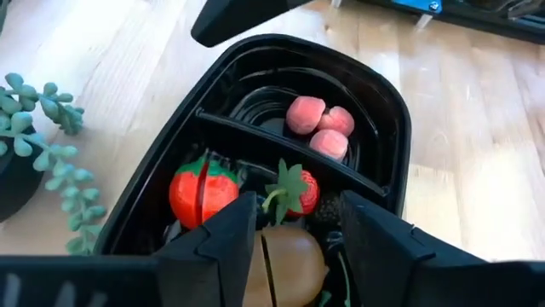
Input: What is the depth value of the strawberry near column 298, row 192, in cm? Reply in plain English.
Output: 18.2 centimetres or so.
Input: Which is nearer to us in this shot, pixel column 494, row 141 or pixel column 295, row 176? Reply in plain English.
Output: It's pixel column 295, row 176.
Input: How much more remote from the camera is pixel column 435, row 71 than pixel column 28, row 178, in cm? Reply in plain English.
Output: Looks like 12.9 centimetres.
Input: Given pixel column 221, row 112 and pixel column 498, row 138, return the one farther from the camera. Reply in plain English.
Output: Pixel column 498, row 138 is the farther one.
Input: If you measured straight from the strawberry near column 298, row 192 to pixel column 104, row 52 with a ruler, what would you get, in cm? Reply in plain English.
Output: They're about 21.5 centimetres apart.
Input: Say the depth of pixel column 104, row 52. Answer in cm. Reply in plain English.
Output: It's roughly 24.5 centimetres from the lens.
